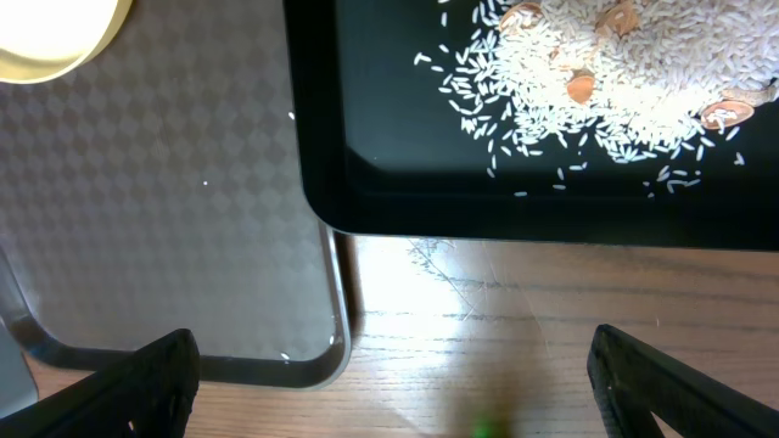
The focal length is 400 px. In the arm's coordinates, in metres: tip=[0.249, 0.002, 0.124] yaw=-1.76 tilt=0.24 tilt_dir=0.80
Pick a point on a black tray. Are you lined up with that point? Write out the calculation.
Black tray: at (396, 180)
Where the gripper would land: (432, 220)
Gap right in the image ≈ -0.022 m
Gap up in the image ≈ 0.015 m
Image right, in the arm's axes = (cos(yaw), sin(yaw)) = (cos(-1.76), sin(-1.76)) = (-0.188, -0.982)
Image up, in the arm's axes = (-sin(yaw), cos(yaw)) = (0.982, -0.188)
Move = gap right × image right + gap up × image up = -0.022 × (-0.188, -0.982) + 0.015 × (0.982, -0.188) = (0.019, 0.019) m
Target = tip + move = (0.249, 0.002) + (0.019, 0.019) = (0.268, 0.021) m
Length of the move = √(0.019² + 0.019²) = 0.027 m
Lined up (within 0.02 m)? 0.027 ≥ 0.02, so no
